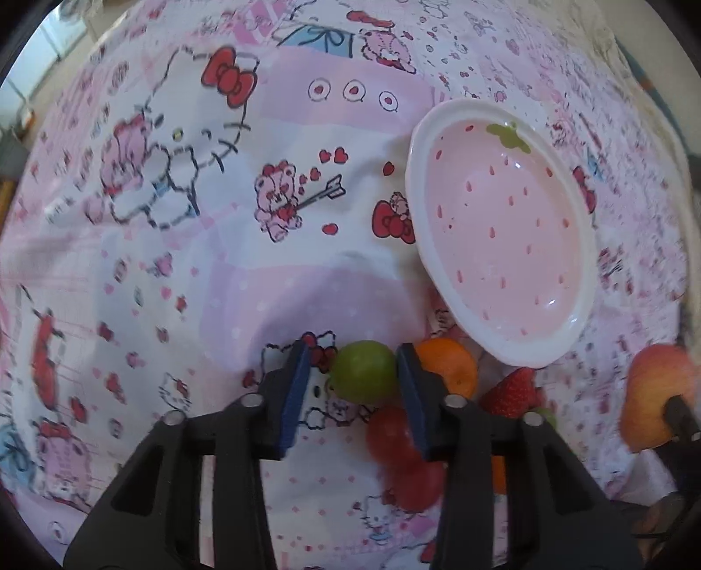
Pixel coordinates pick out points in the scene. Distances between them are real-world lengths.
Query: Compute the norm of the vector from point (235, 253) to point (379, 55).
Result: 6.6 inches.
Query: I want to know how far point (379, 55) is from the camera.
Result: 5.6 inches.
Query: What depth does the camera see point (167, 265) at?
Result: 4.0 inches.
